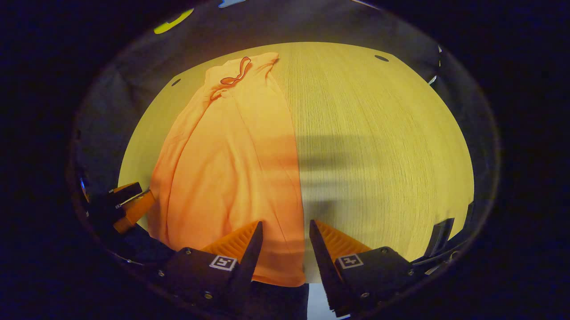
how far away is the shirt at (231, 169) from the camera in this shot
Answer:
0.177 m
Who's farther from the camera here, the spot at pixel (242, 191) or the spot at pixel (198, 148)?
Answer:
the spot at pixel (198, 148)
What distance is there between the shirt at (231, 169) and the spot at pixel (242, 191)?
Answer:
0.037 m
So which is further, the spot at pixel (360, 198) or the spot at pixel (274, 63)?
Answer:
the spot at pixel (274, 63)
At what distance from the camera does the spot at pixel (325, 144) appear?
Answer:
0.175 m
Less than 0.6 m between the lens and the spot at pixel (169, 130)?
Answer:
yep
